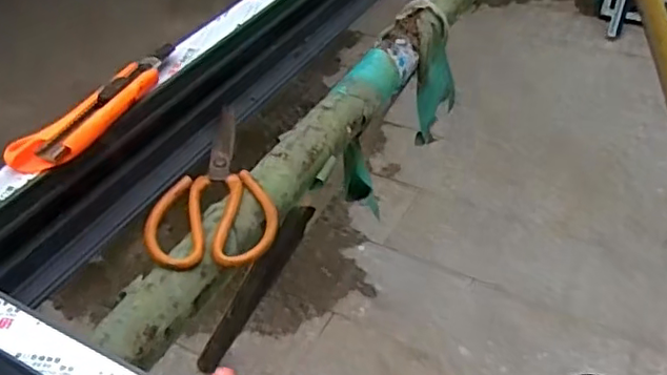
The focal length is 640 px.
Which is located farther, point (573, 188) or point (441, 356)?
point (573, 188)

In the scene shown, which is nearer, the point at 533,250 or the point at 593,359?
the point at 593,359

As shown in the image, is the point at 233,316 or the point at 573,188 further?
the point at 573,188

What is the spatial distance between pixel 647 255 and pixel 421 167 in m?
0.754

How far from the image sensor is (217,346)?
1527 millimetres

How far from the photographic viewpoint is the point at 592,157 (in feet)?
7.315

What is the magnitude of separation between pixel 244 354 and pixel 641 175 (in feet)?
4.652

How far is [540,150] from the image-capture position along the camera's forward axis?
231.9 centimetres

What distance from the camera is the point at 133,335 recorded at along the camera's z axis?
1.459 ft

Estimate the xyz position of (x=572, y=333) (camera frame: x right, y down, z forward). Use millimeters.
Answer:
(612, 374, 1645)

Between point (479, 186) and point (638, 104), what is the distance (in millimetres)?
893

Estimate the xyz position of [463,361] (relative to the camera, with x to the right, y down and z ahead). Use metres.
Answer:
(0.327, 0.440, 1.618)

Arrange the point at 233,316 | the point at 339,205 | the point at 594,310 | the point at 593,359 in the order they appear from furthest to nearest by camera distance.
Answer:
1. the point at 339,205
2. the point at 594,310
3. the point at 593,359
4. the point at 233,316

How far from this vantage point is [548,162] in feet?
7.335

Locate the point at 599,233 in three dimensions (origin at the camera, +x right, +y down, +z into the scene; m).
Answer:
(0.809, 0.141, 1.959)

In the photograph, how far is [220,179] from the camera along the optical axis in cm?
55.1

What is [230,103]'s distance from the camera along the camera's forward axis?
25.03 inches

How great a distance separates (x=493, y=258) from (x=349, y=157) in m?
1.283

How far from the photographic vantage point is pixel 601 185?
211.0 centimetres

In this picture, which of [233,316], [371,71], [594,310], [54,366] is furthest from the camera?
[594,310]

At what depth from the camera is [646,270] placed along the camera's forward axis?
6.078 feet

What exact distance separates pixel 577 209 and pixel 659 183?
31.0 cm

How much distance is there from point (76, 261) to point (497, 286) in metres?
1.523
